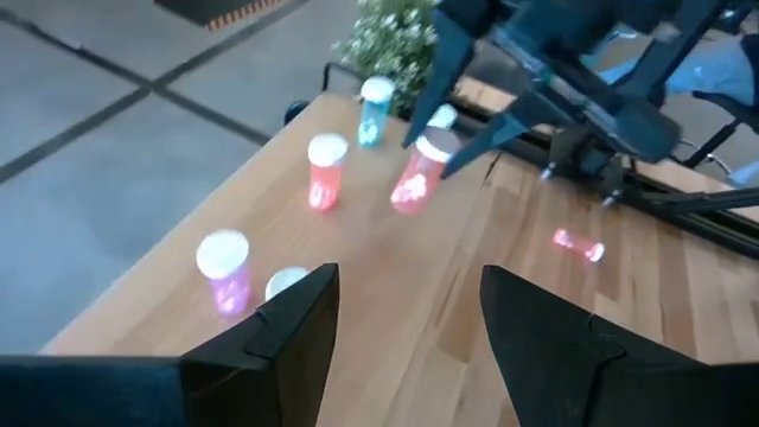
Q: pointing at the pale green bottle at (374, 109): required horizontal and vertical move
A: Left 18 mm; up 28 mm
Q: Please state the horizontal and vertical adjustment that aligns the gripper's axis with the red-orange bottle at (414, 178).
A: Right 17 mm; down 25 mm
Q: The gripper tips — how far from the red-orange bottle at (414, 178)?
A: 223 mm
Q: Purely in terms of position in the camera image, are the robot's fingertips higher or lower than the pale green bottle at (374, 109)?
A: Lower
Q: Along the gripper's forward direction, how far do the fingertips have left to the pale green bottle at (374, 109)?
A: 263 mm
